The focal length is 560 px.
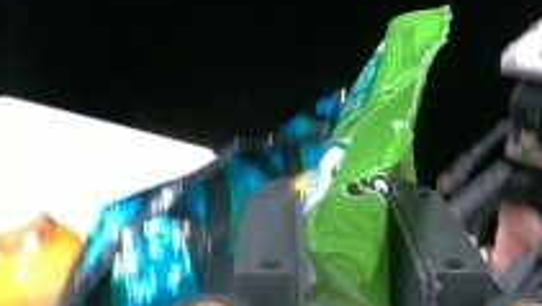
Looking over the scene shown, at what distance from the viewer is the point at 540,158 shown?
29.9cm

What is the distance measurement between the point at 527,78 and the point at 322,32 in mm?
981

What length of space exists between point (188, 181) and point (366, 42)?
1.138 metres

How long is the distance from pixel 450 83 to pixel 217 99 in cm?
55.3

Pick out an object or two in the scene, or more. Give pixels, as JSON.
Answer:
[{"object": "green snack packet", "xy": [389, 114]}]

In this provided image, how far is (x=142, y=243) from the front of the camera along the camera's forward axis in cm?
12.6

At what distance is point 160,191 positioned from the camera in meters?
0.136

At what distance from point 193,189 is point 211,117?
128.8 cm

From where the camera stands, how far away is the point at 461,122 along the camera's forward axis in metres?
1.243

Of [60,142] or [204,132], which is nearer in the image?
[60,142]

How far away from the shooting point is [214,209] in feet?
0.452

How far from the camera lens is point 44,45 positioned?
148.1 cm

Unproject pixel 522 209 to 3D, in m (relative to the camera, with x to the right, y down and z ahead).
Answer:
(0.146, 0.033, 0.317)

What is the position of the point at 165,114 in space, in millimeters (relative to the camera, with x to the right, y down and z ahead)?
(-270, -98, 1458)

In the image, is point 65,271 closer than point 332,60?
Yes

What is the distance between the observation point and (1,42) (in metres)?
1.496

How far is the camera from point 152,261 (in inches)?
4.91

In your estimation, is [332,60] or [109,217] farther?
[332,60]
